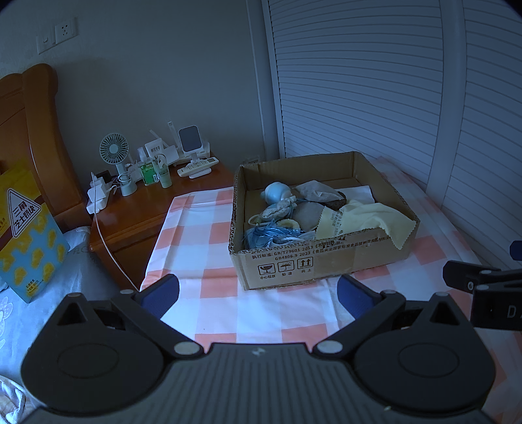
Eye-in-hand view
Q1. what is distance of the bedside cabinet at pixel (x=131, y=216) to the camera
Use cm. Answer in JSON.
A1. {"estimate_cm": 62.1}

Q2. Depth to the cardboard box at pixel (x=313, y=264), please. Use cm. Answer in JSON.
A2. {"estimate_cm": 29.6}

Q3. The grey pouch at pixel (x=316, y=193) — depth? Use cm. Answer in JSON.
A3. {"estimate_cm": 38.3}

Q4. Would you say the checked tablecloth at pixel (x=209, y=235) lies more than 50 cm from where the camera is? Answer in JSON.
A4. {"estimate": false}

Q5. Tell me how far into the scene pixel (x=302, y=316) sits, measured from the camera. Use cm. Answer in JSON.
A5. {"estimate_cm": 28.2}

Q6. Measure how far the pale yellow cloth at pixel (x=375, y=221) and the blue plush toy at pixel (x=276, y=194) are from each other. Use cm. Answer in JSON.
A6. {"estimate_cm": 18.5}

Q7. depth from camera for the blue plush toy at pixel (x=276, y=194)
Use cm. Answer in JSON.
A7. {"estimate_cm": 41.1}

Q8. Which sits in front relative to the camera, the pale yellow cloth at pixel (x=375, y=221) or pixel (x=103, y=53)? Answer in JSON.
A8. {"estimate": "pale yellow cloth at pixel (x=375, y=221)"}

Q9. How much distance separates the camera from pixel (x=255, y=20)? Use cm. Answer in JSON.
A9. {"estimate_cm": 74.4}

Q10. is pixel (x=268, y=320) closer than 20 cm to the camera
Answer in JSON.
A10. {"estimate": false}

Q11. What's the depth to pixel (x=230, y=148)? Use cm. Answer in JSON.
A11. {"estimate_cm": 104.2}

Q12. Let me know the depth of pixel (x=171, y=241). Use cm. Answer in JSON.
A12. {"estimate_cm": 42.5}

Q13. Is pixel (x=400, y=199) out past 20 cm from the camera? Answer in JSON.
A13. {"estimate": true}

